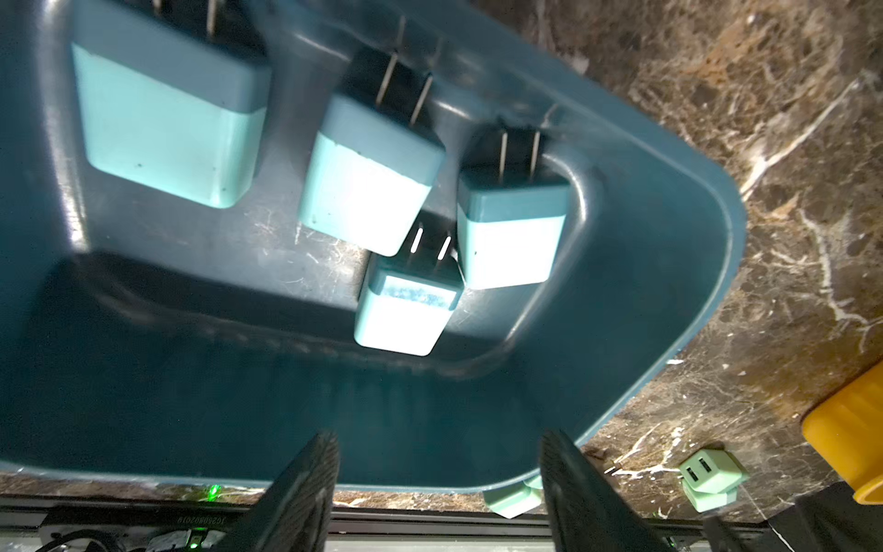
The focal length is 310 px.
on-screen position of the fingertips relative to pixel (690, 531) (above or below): above
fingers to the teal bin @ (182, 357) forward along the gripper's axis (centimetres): 4.8
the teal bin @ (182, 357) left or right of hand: left
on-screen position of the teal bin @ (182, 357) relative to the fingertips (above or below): above
